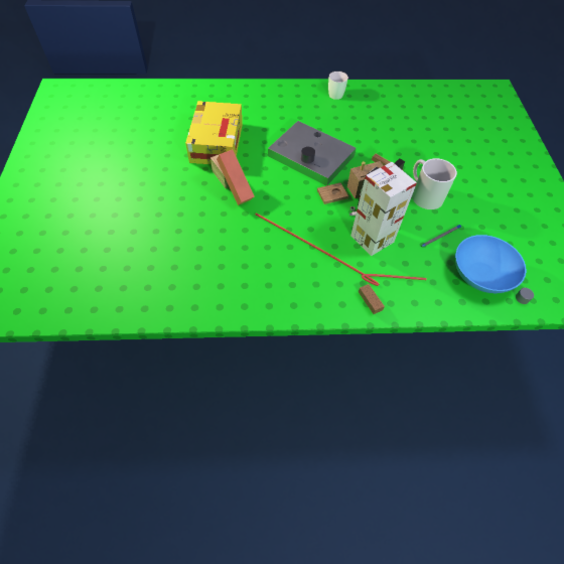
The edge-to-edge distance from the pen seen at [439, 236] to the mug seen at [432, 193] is 8 cm.
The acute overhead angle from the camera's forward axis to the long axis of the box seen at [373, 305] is 28°.
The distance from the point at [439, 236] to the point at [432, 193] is 12 cm.
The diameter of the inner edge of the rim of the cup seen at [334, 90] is 6 cm.
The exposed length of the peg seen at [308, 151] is 3 cm.
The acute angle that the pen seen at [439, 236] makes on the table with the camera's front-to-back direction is 56°.
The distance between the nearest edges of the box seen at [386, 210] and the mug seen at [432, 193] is 15 cm.
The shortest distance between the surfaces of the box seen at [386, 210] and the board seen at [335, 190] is 11 cm.
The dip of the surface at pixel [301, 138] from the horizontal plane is 0°.
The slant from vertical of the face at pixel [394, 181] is 90°.
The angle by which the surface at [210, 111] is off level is 0°.
